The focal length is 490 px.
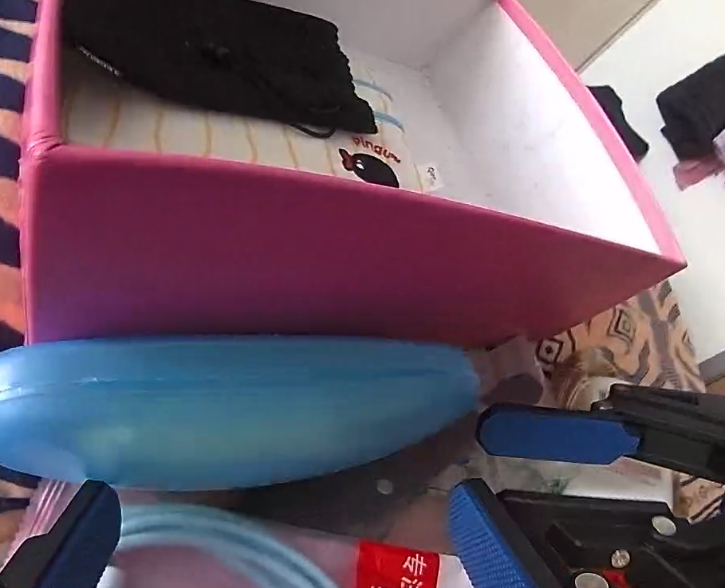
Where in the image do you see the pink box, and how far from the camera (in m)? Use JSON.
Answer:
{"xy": [325, 264], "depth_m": 0.109}

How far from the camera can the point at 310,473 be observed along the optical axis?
0.121m

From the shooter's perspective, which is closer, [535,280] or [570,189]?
[535,280]

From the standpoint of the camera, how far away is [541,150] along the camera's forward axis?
30.8cm

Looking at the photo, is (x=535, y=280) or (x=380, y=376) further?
(x=535, y=280)

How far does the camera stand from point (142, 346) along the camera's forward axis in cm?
9.8

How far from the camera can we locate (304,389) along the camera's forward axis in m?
0.112

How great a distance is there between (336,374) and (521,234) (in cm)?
6.0

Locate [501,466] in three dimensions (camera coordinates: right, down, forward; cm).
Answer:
(6.1, 7.1, 19.5)

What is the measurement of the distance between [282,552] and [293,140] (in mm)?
176

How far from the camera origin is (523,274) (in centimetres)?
15.7

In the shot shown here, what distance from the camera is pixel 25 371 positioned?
84mm

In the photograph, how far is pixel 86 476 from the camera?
0.307 ft

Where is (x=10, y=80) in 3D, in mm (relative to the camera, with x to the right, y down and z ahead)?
(-154, -106, 168)

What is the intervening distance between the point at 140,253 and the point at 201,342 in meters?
0.031

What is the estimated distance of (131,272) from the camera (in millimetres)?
86

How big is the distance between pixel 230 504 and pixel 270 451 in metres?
0.043

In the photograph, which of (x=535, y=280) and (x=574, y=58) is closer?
(x=535, y=280)

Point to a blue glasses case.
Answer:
[221, 412]
